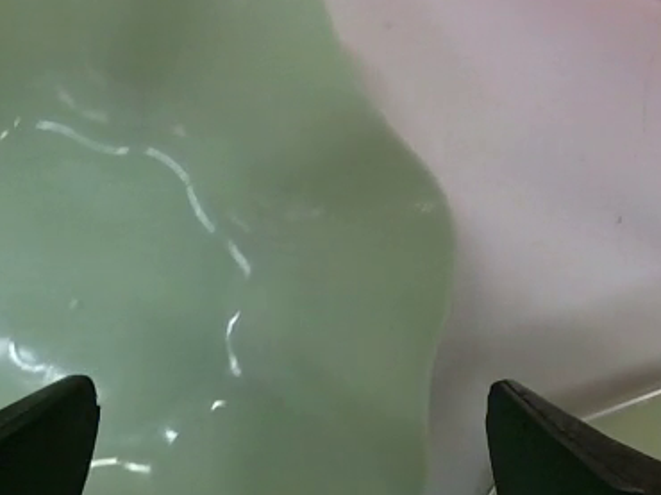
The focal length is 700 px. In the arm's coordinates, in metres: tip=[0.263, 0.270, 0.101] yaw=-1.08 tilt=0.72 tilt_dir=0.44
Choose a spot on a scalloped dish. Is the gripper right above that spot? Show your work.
Scalloped dish: pixel (56, 131)
Going straight down, the gripper lands at: (289, 322)
Gap right in the image ~ -0.072 m
Gap up in the image ~ 0.061 m
Image right, in the arm's axes = (cos(yaw), sin(yaw)) = (cos(-1.08), sin(-1.08)) = (0.471, -0.882)
Image up, in the arm's axes = (-sin(yaw), cos(yaw)) = (0.882, 0.471)
Move = gap right * image right + gap up * image up = -0.072 * (0.471, -0.882) + 0.061 * (0.882, 0.471) = (0.020, 0.092) m
Target = tip + move = (0.263, 0.270) + (0.020, 0.092) = (0.283, 0.362) m
Distance to move = sqrt(0.020**2 + 0.092**2) = 0.094 m
Lined up (within 0.02 m)? 0.094 >= 0.02, so no
